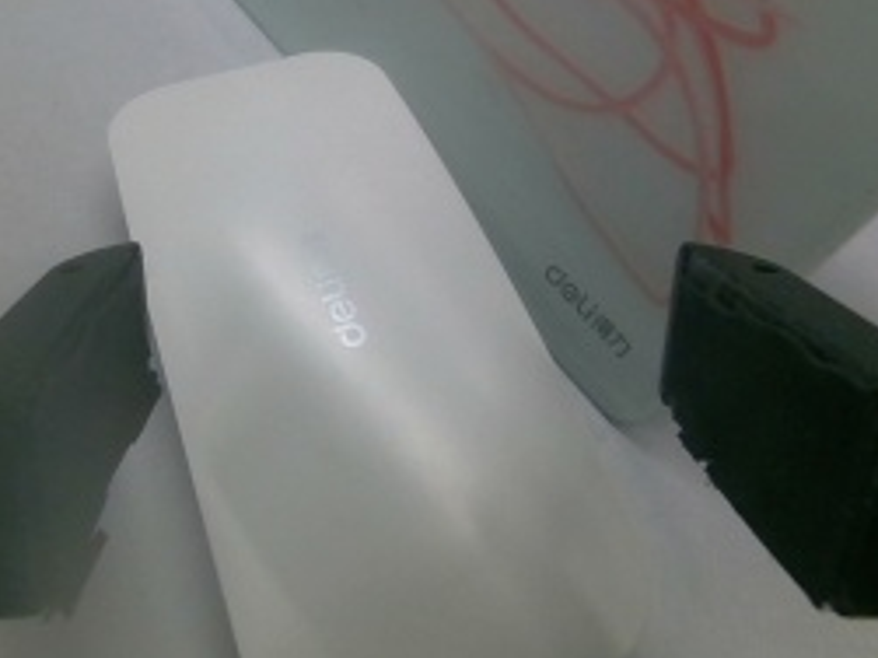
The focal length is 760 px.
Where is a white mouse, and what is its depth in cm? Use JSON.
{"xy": [428, 537], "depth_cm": 10.7}
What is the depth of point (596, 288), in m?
0.144
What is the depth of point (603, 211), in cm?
13.9
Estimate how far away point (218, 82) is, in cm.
16.4
